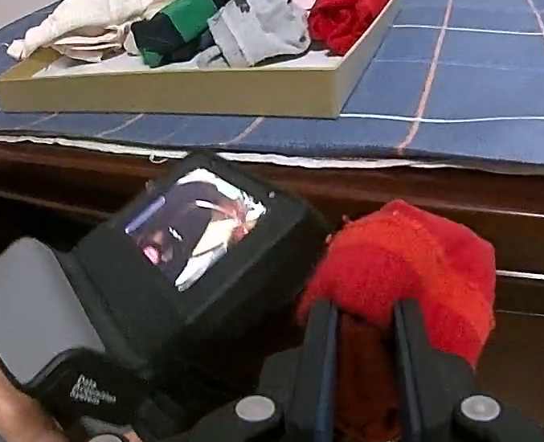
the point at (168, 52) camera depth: 36.3 centimetres
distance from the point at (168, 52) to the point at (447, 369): 33.6 centimetres
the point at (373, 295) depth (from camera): 11.1 centimetres
